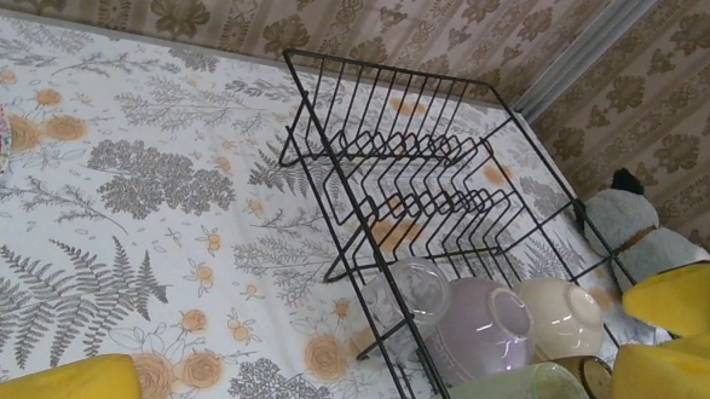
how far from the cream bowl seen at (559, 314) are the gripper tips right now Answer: Approx. 42.8 cm.
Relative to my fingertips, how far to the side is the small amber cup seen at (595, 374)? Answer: Right 20.3 cm.
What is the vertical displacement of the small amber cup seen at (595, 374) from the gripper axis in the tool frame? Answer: Down 24.7 cm.
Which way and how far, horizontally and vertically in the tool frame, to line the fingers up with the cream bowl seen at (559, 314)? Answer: Right 19.2 cm, down 23.5 cm.
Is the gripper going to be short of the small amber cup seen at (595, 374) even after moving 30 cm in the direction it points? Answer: No.
